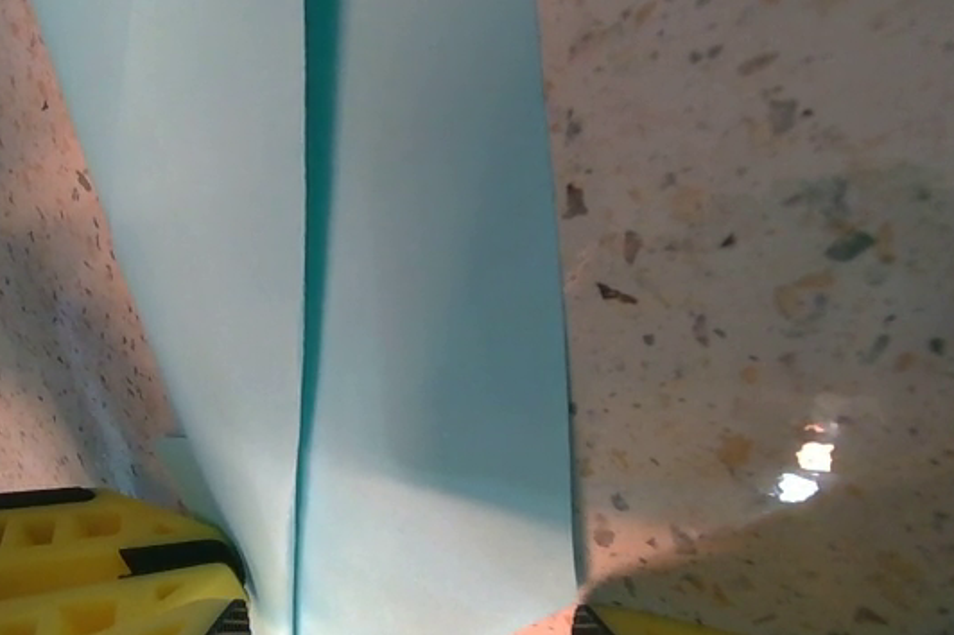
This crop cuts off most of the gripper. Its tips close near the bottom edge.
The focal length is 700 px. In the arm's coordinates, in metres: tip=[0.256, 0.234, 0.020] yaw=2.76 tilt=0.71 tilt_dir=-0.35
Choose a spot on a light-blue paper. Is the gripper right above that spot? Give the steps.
Light-blue paper: pixel (325, 185)
Going straight down, the gripper lands at: (477, 574)
Offset right in the image ≈ -0.026 m
Offset up in the image ≈ 0.053 m
Image right, in the arm's axes = (cos(yaw), sin(yaw)) = (cos(2.76), sin(2.76)) = (-0.928, 0.372)
Image up, in the arm's axes = (-sin(yaw), cos(yaw)) = (-0.372, -0.928)
Move = offset right × image right + offset up × image up = -0.026 × (-0.928, 0.372) + 0.053 × (-0.372, -0.928) = (0.004, -0.059) m
Goal = tip + move = (0.256, 0.234) + (0.004, -0.059) = (0.260, 0.175) m
Distance to move = √(0.004² + (-0.059)²) = 0.059 m
Lined up (within 0.02 m)? 0.059 ≥ 0.02, so no
